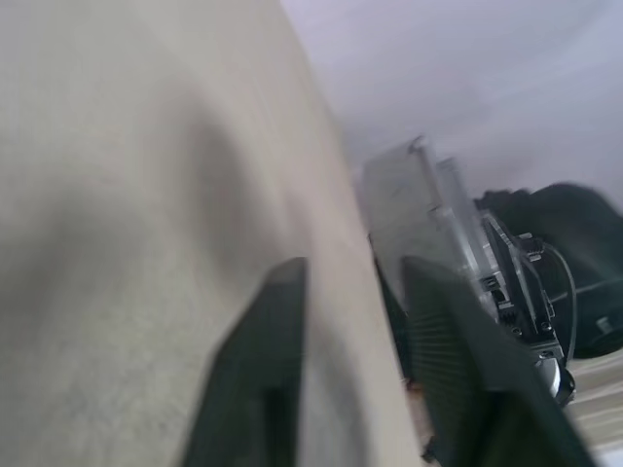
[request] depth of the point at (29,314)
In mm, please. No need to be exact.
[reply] 81 mm
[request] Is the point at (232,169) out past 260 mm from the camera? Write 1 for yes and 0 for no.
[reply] 0
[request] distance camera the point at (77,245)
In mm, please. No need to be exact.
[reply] 93 mm
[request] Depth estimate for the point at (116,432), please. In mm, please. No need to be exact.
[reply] 91 mm
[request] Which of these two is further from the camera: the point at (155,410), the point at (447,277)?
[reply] the point at (155,410)
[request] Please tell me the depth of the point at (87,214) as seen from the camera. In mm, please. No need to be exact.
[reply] 98 mm
